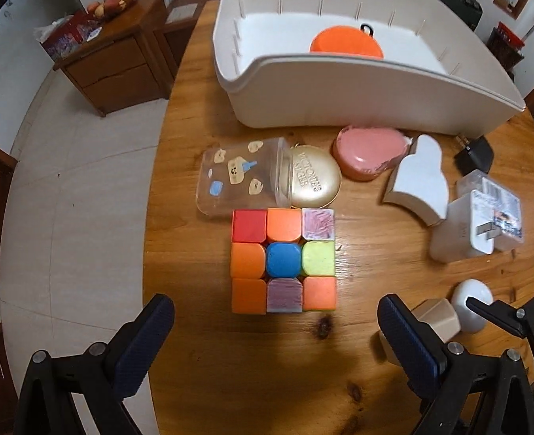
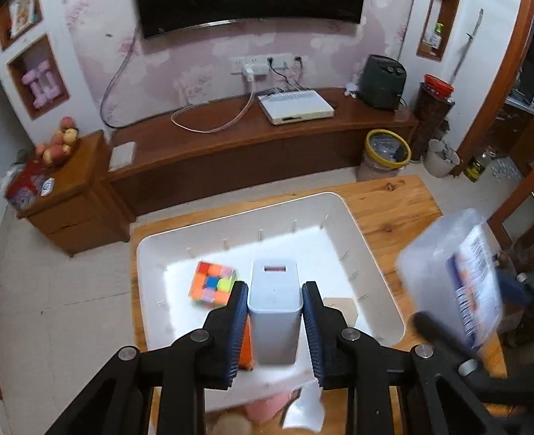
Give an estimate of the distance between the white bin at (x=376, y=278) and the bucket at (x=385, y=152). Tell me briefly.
Looks like 106.1 cm.
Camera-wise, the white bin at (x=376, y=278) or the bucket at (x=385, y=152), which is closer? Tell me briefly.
Going with the white bin.
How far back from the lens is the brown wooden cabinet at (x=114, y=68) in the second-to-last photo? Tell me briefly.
76.1 cm or so.
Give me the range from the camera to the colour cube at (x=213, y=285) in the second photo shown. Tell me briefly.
Approximately 31.3 cm.
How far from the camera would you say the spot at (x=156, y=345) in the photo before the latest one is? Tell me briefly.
Roughly 8.3 cm.
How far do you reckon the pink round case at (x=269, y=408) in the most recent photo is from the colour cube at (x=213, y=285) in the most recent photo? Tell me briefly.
Around 19.0 cm, point to point.
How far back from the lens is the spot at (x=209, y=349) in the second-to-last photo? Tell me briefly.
15.7 cm from the camera.
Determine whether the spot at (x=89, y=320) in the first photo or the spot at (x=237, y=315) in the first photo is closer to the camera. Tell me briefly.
The spot at (x=237, y=315) in the first photo.
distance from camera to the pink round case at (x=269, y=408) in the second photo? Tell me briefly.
25.4 cm from the camera.
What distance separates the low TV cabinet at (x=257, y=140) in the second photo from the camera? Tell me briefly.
Maybe 102.8 cm.
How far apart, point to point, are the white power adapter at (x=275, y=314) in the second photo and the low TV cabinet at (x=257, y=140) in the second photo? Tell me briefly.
Close to 100.1 cm.
